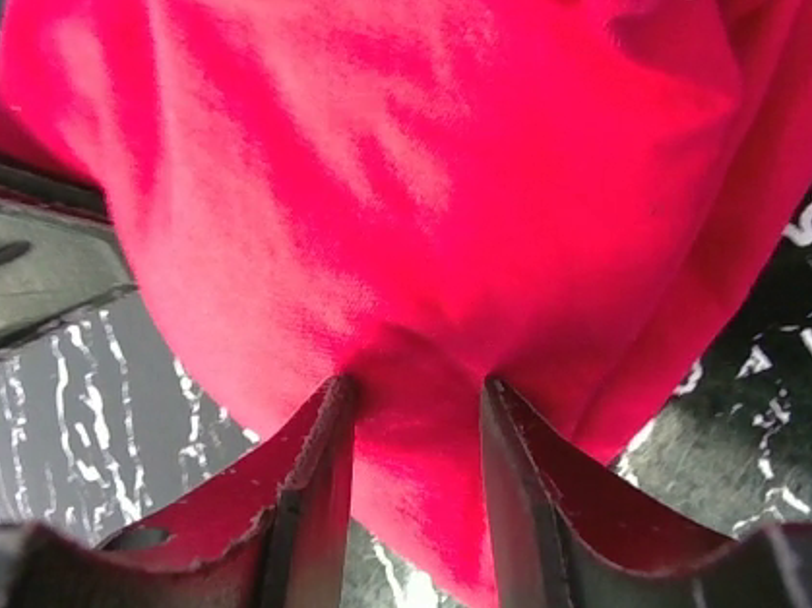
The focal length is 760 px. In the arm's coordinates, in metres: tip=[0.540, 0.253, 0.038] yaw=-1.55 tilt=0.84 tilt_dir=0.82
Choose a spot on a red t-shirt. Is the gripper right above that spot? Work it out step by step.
Red t-shirt: at (378, 74)
Going straight down, the gripper lands at: (415, 393)
Error right in the image ≈ 0.001 m
Error up in the image ≈ 0.060 m
Image right, in the arm's axes = (cos(yaw), sin(yaw)) = (cos(-1.55), sin(-1.55)) = (0.021, -1.000)
Image up, in the arm's axes = (-sin(yaw), cos(yaw)) = (1.000, 0.021)
Move = error right · image right + error up · image up = 0.001 · (0.021, -1.000) + 0.060 · (1.000, 0.021) = (0.060, 0.000) m
New position = tip + move = (0.540, 0.253) + (0.060, 0.000) = (0.600, 0.253) m
Distance to move = √(0.060² + 0.000²) = 0.060 m
Lined up (within 0.02 m)? 0.060 ≥ 0.02, so no
